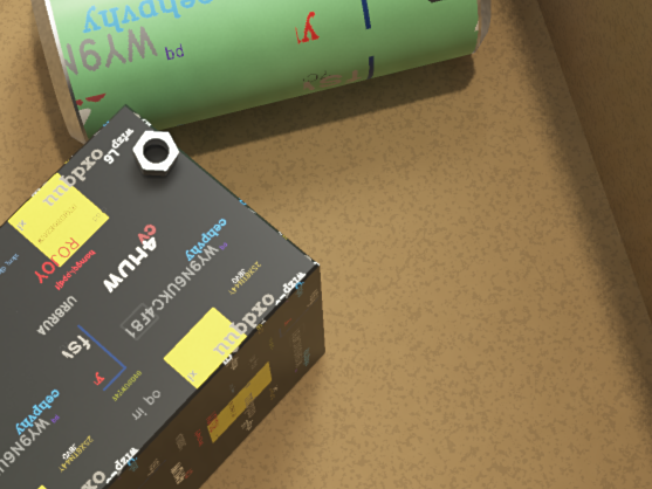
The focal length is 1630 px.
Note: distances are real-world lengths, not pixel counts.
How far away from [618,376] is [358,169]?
0.096 meters

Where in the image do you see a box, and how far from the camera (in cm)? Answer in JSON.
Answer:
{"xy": [79, 358], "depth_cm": 38.4}

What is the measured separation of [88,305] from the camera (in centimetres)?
38.8

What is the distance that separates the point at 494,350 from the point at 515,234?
0.036 metres

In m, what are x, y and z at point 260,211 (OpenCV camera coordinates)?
(-0.019, -0.010, 0.475)

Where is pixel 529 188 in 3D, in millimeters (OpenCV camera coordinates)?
(59, -16, 476)

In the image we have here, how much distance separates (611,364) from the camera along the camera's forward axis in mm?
456

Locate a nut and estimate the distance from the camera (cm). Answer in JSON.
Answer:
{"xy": [159, 140], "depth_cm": 39.9}

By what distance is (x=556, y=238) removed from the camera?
1.542 feet

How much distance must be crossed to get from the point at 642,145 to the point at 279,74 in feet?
0.326

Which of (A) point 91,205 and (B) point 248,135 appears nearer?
(A) point 91,205

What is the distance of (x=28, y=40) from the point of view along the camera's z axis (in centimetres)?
49.6

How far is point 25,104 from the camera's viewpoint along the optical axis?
0.489 meters

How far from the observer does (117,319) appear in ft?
1.269

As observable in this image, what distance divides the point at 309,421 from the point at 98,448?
0.295 ft

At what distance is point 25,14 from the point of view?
0.500 m

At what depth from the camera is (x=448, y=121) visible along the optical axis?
1.588 ft
